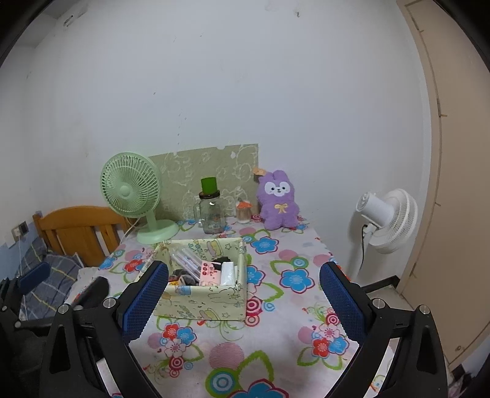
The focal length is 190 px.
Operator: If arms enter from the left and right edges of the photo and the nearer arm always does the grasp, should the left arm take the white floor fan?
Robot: No.
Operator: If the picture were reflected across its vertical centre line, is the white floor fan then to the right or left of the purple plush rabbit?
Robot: Left.
